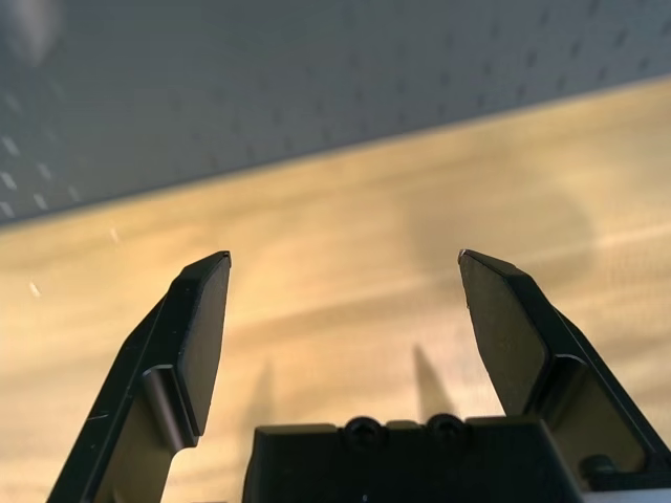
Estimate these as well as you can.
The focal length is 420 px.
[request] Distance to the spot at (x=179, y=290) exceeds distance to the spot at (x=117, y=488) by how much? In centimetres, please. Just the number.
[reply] 3.3
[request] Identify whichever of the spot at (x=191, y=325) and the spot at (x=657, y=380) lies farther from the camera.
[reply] spot at (x=657, y=380)
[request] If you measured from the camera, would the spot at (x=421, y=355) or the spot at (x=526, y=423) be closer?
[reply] spot at (x=526, y=423)
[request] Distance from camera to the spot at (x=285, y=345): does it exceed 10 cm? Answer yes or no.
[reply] Yes.
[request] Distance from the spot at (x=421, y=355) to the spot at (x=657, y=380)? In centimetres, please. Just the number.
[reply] 9.9
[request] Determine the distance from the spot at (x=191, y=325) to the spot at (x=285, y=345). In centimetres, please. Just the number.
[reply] 14.1
